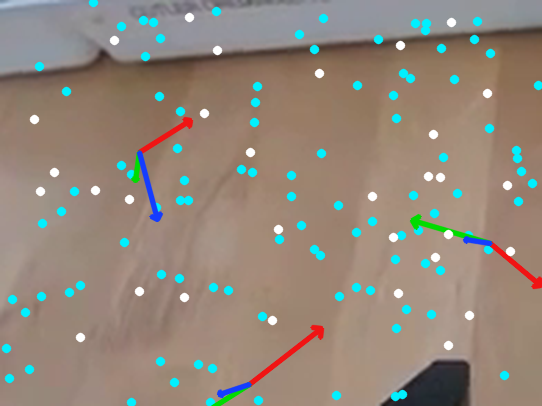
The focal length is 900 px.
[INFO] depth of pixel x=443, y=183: 30.8cm
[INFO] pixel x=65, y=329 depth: 34.7cm
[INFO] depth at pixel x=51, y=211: 39.4cm
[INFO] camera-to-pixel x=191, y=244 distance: 34.5cm
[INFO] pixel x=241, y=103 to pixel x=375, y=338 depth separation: 10.4cm
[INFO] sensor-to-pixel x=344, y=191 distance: 32.7cm
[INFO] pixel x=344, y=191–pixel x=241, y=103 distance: 7.8cm
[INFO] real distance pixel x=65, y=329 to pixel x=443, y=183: 14.5cm
